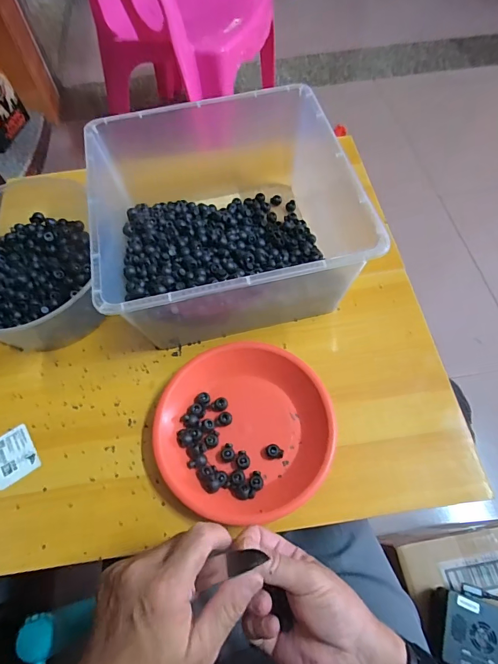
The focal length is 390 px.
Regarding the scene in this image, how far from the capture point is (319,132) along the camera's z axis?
0.496 m

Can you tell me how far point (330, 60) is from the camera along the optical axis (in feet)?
4.863

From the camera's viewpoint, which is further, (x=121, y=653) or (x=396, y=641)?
(x=396, y=641)

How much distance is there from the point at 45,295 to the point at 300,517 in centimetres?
43.1

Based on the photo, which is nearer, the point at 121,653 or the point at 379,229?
the point at 121,653

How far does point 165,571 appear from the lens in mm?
275

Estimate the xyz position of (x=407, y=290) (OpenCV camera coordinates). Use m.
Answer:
(0.209, -0.055, 0.519)

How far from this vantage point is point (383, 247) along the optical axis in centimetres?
39.3

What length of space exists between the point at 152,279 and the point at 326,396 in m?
0.240

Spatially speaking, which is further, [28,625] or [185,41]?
[185,41]

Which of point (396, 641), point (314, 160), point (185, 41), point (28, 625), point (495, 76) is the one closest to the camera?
point (396, 641)

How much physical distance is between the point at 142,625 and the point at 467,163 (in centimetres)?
167.5

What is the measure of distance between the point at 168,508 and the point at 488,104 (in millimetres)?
1634

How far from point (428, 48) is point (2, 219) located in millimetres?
1641

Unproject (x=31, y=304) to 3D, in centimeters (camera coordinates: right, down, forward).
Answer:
(-28.2, -3.5, 50.9)

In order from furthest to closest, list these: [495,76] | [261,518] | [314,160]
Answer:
1. [495,76]
2. [314,160]
3. [261,518]

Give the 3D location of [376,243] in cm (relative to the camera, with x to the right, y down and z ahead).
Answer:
(13.2, -9.1, 40.4)

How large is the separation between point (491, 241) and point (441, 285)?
0.550 meters

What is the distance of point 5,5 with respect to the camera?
1.150 metres

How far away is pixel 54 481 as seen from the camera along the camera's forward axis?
0.439 meters

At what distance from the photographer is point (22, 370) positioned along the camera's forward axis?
19.77 inches

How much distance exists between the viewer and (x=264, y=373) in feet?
1.552

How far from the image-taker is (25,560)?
0.399m
